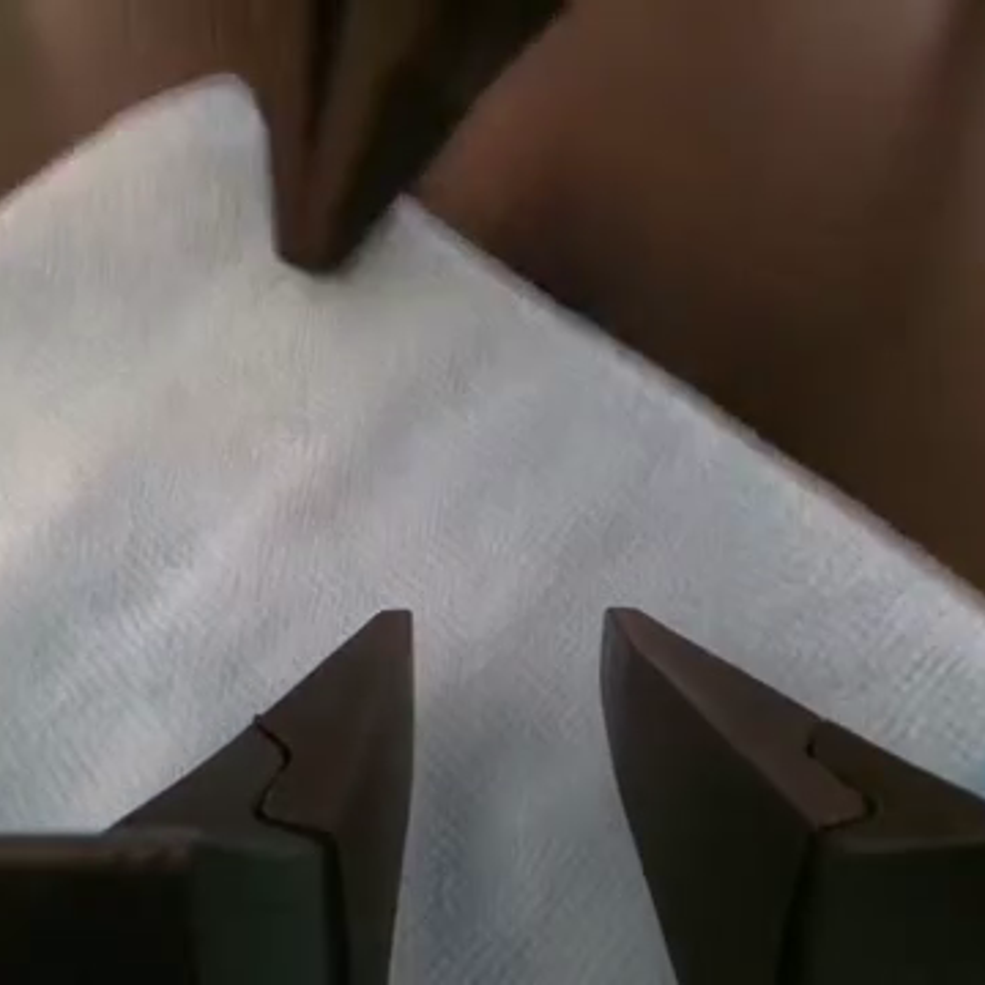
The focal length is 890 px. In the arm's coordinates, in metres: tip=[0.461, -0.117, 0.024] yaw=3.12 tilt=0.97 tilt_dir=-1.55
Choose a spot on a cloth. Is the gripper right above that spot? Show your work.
Cloth: pixel (20, 523)
Spot straight below the gripper: (510, 725)
Gap right in the image ≈ -0.083 m
Gap up in the image ≈ 0.037 m
Image right, in the arm's axes = (cos(yaw), sin(yaw)) = (cos(3.12), sin(3.12)) = (-1.000, 0.022)
Image up, in the arm's axes = (-sin(yaw), cos(yaw)) = (-0.022, -1.000)
Move = gap right × image right + gap up × image up = -0.083 × (-1.000, 0.022) + 0.037 × (-0.022, -1.000) = (0.082, -0.039) m
Target = tip + move = (0.461, -0.117) + (0.082, -0.039) = (0.543, -0.156) m
Length of the move = √(0.082² + (-0.039)²) = 0.091 m
Lined up (within 0.02 m)? 0.091 ≥ 0.02, so no
